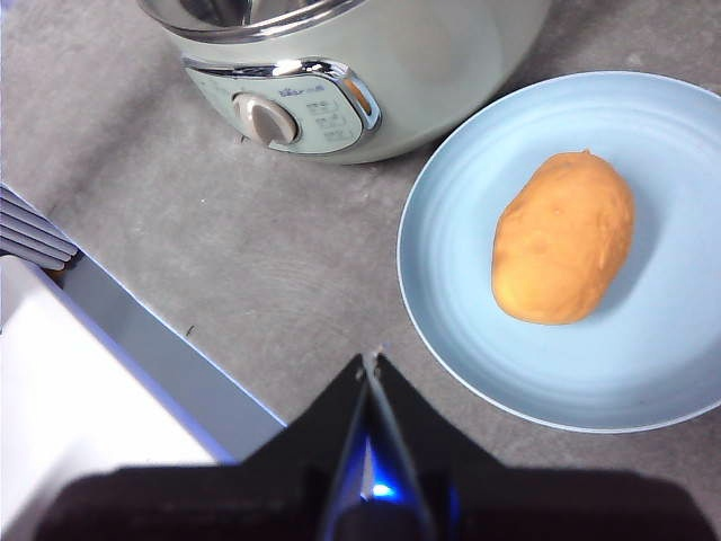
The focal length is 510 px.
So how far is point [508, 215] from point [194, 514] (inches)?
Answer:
8.9 inches
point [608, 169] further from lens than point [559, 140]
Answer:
no
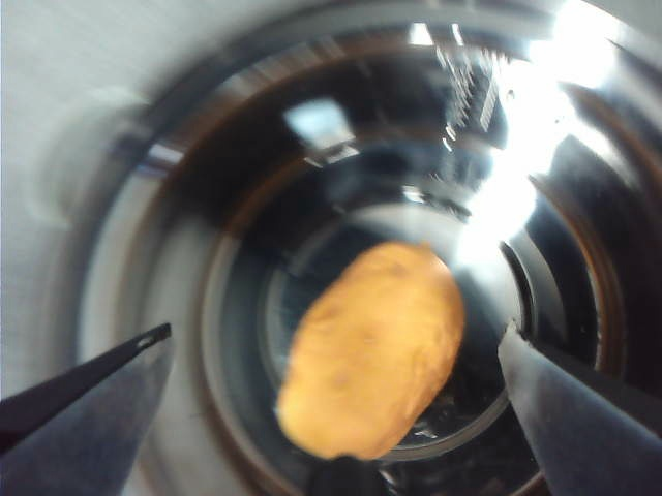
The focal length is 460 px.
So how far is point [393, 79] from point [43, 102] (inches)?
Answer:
11.7 inches
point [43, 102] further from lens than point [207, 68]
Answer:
yes
